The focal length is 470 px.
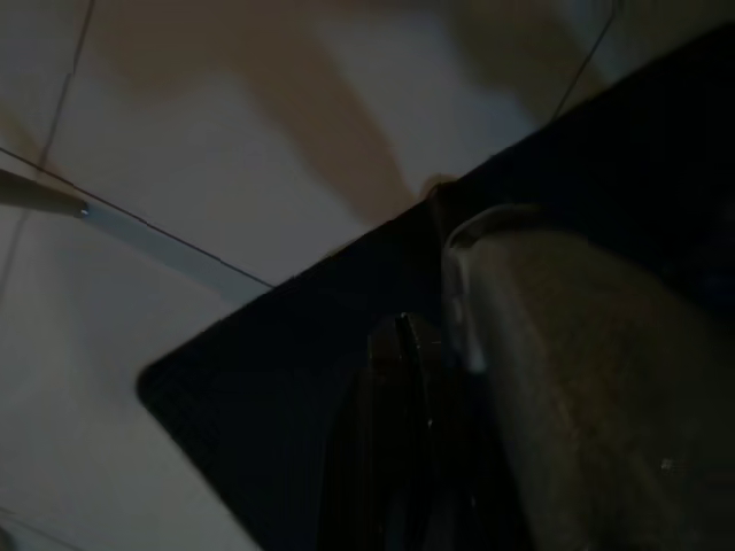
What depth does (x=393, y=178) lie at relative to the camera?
1.913ft

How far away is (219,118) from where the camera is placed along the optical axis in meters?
0.57

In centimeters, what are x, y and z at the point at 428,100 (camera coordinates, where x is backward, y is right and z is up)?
(-56.1, 6.8, 20.9)

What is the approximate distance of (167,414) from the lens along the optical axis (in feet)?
2.16

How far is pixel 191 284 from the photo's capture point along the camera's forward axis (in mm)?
622

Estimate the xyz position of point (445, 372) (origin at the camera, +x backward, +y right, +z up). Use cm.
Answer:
(-7.8, 1.2, -1.6)

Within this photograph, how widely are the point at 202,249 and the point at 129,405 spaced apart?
254 mm

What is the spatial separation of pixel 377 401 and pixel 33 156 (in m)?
0.69

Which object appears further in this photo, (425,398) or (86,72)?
(86,72)

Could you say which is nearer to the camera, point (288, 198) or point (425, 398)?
point (425, 398)

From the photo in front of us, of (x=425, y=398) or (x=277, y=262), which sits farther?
(x=277, y=262)

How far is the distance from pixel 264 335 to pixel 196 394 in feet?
0.43

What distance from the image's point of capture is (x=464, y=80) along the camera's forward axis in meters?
0.56

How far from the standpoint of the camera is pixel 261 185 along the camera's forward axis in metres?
0.59

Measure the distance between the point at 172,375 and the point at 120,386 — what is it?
8.0 centimetres

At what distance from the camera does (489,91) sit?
557mm

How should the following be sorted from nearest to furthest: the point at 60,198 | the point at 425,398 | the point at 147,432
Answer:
1. the point at 425,398
2. the point at 60,198
3. the point at 147,432

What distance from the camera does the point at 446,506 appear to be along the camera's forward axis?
6.6 centimetres

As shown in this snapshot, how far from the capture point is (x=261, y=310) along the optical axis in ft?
2.05

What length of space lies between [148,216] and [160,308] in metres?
0.12

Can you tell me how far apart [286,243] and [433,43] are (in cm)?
30.0

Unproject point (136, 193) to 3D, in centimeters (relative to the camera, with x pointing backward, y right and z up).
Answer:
(-59.7, -30.1, 10.4)

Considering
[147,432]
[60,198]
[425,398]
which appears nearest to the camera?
[425,398]
